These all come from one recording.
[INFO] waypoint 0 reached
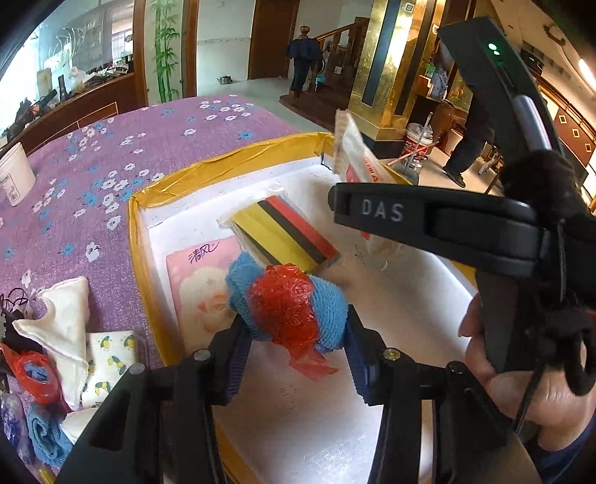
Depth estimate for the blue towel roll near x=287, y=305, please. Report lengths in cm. 9.9
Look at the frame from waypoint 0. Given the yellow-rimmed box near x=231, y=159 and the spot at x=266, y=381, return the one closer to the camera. spot at x=266, y=381
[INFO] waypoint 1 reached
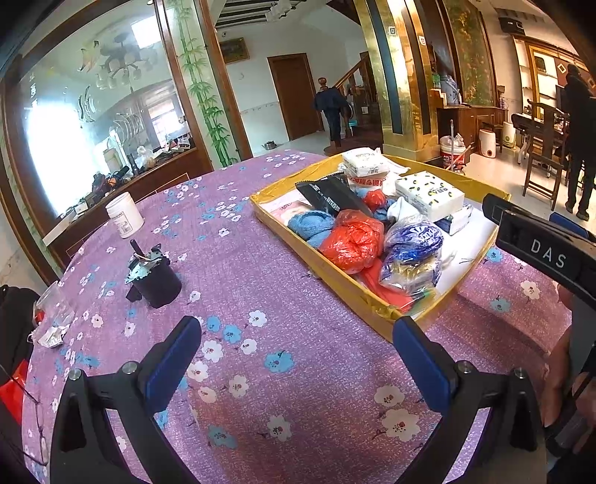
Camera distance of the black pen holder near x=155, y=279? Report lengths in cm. 24.3
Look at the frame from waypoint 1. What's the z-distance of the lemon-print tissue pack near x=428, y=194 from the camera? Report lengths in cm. 21.3
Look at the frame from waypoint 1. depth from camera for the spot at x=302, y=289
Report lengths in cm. 23.3
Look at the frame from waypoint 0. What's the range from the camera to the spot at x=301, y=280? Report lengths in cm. 10.4
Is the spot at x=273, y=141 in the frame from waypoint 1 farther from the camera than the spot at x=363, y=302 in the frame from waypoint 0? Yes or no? yes
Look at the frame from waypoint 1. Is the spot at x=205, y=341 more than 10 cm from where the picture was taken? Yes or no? yes
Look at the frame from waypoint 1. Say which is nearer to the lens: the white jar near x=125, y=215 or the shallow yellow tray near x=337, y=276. shallow yellow tray
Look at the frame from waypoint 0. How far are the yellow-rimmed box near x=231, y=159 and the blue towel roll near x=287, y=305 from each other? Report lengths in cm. 16.7
